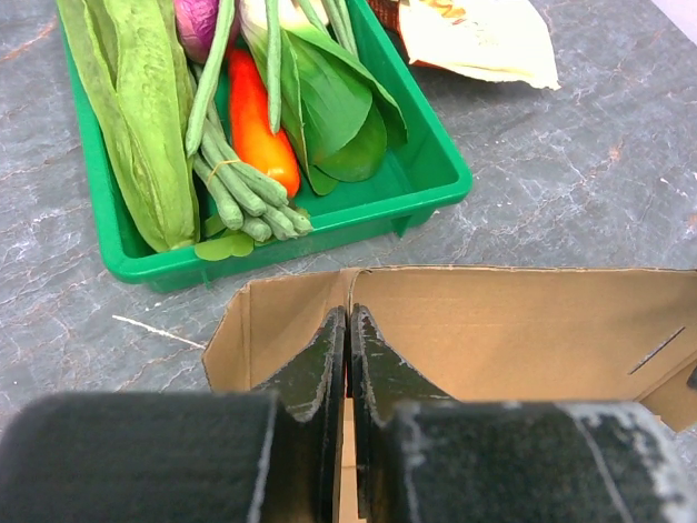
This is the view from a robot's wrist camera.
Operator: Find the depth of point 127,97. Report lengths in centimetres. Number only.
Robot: 26.7
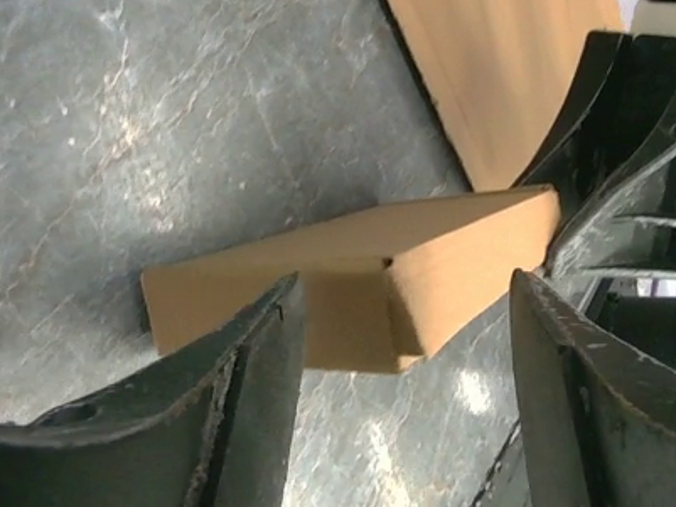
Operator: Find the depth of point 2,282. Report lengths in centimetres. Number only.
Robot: 17.5
